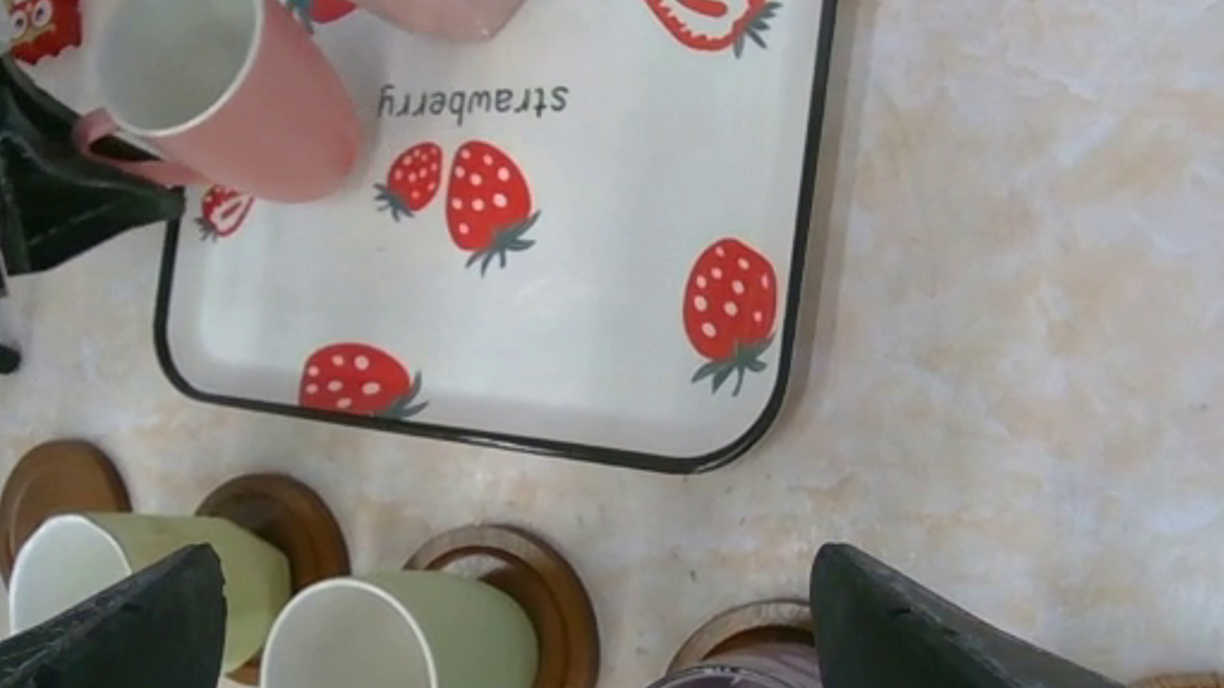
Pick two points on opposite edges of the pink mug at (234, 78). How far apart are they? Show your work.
Real span ≈ 11.7 cm
Endpoints: (96, 42), (355, 111)
Apparent span = √((355 − 96)² + (111 − 42)²) = 268 px
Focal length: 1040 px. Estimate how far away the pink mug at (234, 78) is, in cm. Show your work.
Depth = focal length × real span ÷ apparent span = 1040 × 11.7 ÷ 268 = 45.4 cm
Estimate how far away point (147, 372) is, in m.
0.598
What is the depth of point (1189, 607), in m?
0.359
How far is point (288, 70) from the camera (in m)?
0.442
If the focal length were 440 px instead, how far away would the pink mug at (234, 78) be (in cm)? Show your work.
Depth = focal length × real span ÷ apparent span = 440 × 11.7 ÷ 268 = 19.2 cm
